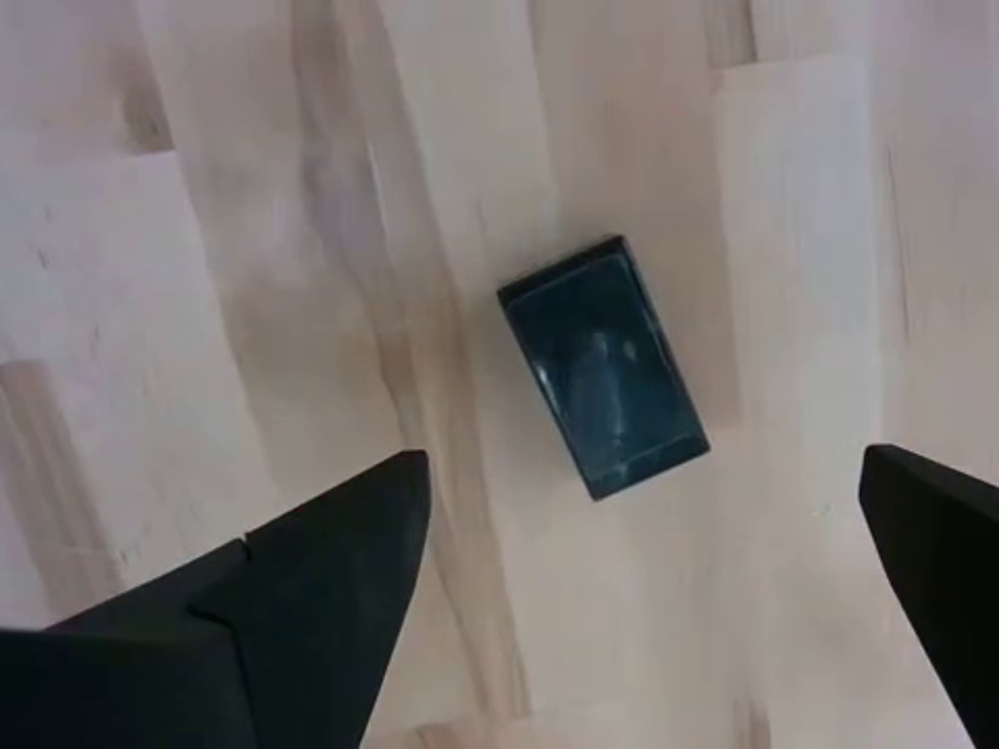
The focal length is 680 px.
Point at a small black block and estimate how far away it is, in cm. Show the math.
Pixel: (604, 369)
Endpoints: (558, 263), (652, 476)
Size in the image = √((652 − 558)² + (476 − 263)²) = 233 px
True size ≈ 5.9 cm
Distance = focal length × true size ÷ size in the image = 680 × 5.9 ÷ 233 = 17.2 cm
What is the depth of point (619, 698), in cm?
20.9
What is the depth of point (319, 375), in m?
0.176
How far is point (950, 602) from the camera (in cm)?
8.7
